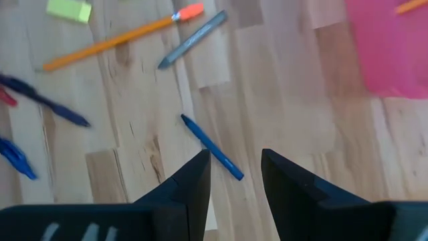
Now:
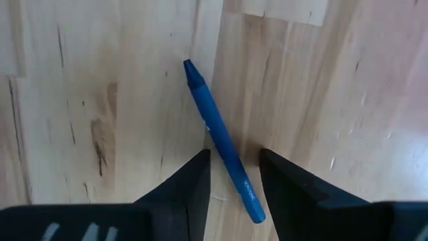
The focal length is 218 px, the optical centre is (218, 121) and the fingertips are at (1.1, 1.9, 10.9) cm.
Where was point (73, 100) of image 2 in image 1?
[140, 150]
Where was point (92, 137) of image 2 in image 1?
[152, 165]
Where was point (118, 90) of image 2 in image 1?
[158, 138]
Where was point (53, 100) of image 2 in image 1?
[132, 153]
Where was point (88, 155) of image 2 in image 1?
[151, 174]
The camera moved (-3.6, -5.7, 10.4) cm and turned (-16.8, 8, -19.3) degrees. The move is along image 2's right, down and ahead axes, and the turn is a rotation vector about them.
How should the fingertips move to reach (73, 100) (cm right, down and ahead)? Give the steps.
In image 1: (140, 150)
Lens distortion: small
Corrected for the turn = (140, 150) rotated by (16.8, -8, 19.3) degrees = (107, 51)
Disparity in y = 51 - 100 = -49 px
Pixels from centre = 51 - 121 = -70 px
Depth = (focal length · move down - pixels from centre · move ahead) / disparity = (218 · (-5.7) - (-70) · 10.4) / (-49) = (-1242.6 - (-728)) / (-49) = -514.6 / (-49) = 10.5 cm
Right of the camera = (x - centre x) · depth / focal length = (73 - 218) · 10.5 / 218 = -7.0 cm
Down from the camera = (y - centre y) · depth / focal length = (100 - 121) · 10.5 / 218 = -1.0 cm
From the fingertips = (right, down, depth) - fingertips = (-7.0, -1.0, 10.5) - (1.1, 1.9, 10.9) = (-8.1, -2.9, -0.4) cm
Between the fingers? no
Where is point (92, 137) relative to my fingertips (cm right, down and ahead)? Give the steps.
In image 1: (152, 165)
Lens distortion: small
Corrected for the turn = (152, 165) rotated by (16.8, -8, 19.3) degrees = (117, 71)
Disparity in y = 71 - 137 = -66 px
Pixels from centre = 71 - 121 = -50 px
Depth = (focal length · move down - pixels from centre · move ahead) / disparity = (218 · (-5.7) - (-50) · 10.4) / (-66) = (-1242.6 - (-520)) / (-66) = -722.6 / (-66) = 10.9 cm
Right of the camera = (x - centre x) · depth / focal length = (92 - 218) · 10.9 / 218 = -6.3 cm
Down from the camera = (y - centre y) · depth / focal length = (137 - 121) · 10.9 / 218 = 0.8 cm
From the fingertips = (right, down, depth) - fingertips = (-6.3, 0.8, 10.9) - (1.1, 1.9, 10.9) = (-7.4, -1.1, 0.0) cm
Between the fingers? no
